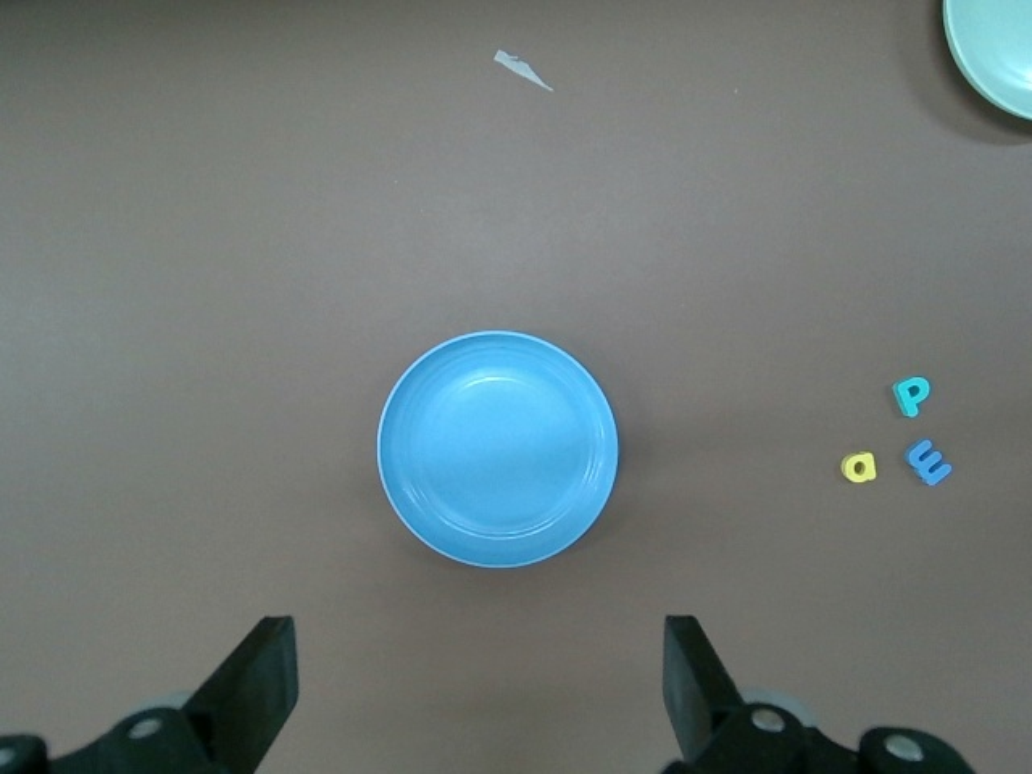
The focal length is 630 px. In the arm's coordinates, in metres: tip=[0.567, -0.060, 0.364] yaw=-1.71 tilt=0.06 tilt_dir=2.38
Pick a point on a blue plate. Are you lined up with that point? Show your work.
Blue plate: pixel (495, 444)
Where the gripper would land: (523, 410)
Error right in the image: about -0.023 m
Error up in the image: about -0.029 m
Image right, in the arm's axes = (cos(yaw), sin(yaw)) = (cos(-1.71), sin(-1.71)) = (-0.139, -0.990)
Image up, in the arm's axes = (-sin(yaw), cos(yaw)) = (0.990, -0.139)
Move = error right * image right + error up * image up = -0.023 * (-0.139, -0.990) + (-0.029) * (0.990, -0.139) = (-0.026, 0.027) m
Goal = tip + move = (0.567, -0.060) + (-0.026, 0.027) = (0.541, -0.033) m
Distance to move = sqrt((-0.026)^2 + 0.027^2) = 0.037 m
Lined up (within 0.02 m)? 0.037 >= 0.02, so no
